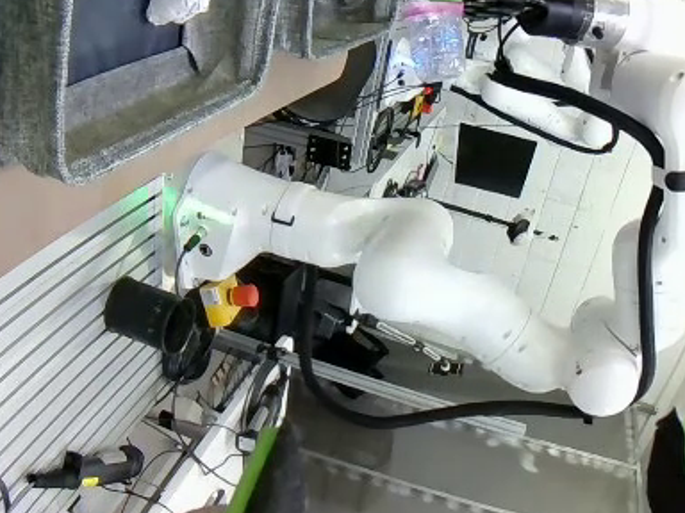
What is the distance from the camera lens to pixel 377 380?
11.674 ft

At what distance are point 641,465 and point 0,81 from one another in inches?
153.44

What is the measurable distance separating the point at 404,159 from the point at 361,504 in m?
1.68

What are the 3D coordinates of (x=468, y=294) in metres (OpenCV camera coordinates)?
(0.165, 0.051, 0.843)

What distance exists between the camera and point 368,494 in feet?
9.90

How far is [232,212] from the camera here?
0.92m

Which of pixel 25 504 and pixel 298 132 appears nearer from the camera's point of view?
pixel 25 504

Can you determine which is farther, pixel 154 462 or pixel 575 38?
pixel 154 462

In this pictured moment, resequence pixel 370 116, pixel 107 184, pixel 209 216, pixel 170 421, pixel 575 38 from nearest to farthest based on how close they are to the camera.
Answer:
pixel 107 184 < pixel 575 38 < pixel 209 216 < pixel 170 421 < pixel 370 116

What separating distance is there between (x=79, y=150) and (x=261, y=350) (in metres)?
0.91

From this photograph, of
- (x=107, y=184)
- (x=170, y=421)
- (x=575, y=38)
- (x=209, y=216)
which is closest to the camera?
(x=107, y=184)

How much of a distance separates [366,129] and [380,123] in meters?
0.18

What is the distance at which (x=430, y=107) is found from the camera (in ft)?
7.86

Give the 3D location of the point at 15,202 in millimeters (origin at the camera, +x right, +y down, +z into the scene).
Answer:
(-235, -39, 422)

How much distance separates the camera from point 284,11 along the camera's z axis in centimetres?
63.4

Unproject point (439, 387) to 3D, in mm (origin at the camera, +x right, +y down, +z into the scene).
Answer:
(574, 788, 3798)

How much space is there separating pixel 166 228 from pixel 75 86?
0.50 m

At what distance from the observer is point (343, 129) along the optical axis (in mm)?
1967

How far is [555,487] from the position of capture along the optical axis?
10.503 ft

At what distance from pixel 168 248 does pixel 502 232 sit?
3058 mm

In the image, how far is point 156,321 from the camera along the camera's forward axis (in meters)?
0.84

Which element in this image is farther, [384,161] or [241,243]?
[384,161]

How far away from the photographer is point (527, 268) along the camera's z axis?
3.79m
